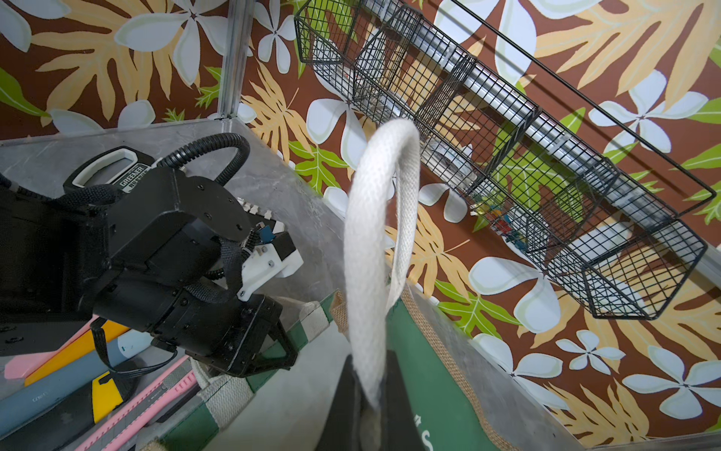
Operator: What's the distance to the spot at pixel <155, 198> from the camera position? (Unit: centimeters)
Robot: Close to 15.4 centimeters.
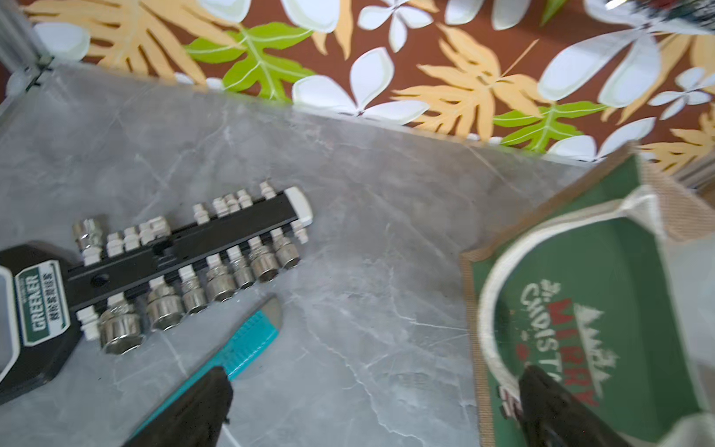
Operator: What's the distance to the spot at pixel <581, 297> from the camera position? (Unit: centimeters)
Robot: Close to 22.6 centimeters.
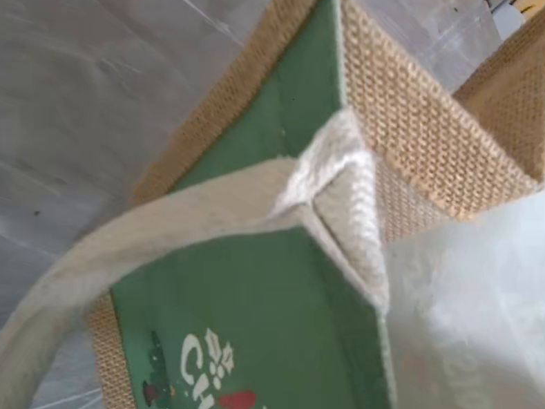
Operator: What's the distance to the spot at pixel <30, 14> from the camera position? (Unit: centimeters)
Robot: Close to 33.2 centimeters.
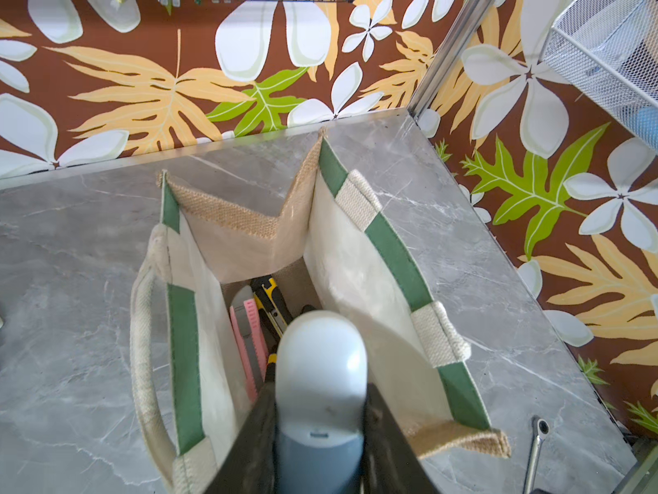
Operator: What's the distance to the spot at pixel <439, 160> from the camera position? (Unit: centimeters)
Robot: Close to 62.0 centimeters.
